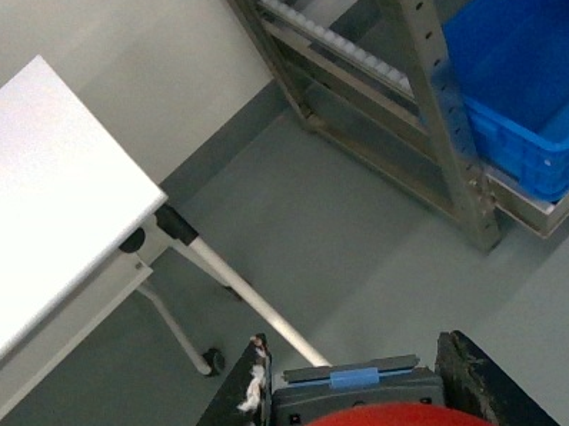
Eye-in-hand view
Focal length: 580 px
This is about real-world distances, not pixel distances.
The spot at pixel (248, 328) lies at a distance from the spot at pixel (45, 252) of about 0.75 m.
Seen from the camera, the spot at pixel (298, 95) lies at a depth of 1.47 m.
The photo places the spot at pixel (345, 82) at a depth of 1.21 m.
Comparing the spot at pixel (466, 122) and the spot at pixel (498, 403), the smaller distance from the camera belongs to the spot at pixel (498, 403).
Taking the spot at pixel (45, 252) as the reference, the spot at pixel (283, 110) is farther away by 1.03 m.
Taking depth into account, the spot at pixel (283, 110) and the spot at pixel (345, 82) are 0.49 m apart.
The spot at pixel (248, 328) has a depth from the camera of 1.34 m.
